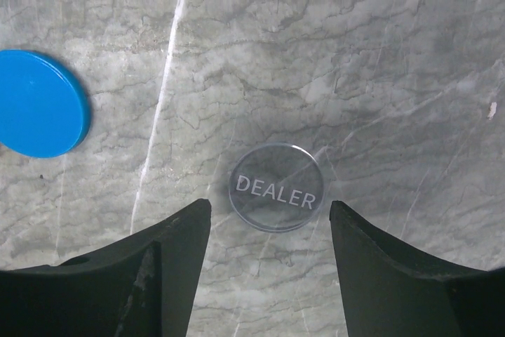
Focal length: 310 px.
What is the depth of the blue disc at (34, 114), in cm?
14.8
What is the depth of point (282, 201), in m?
0.166
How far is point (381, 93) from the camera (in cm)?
14.6
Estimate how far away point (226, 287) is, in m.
0.186
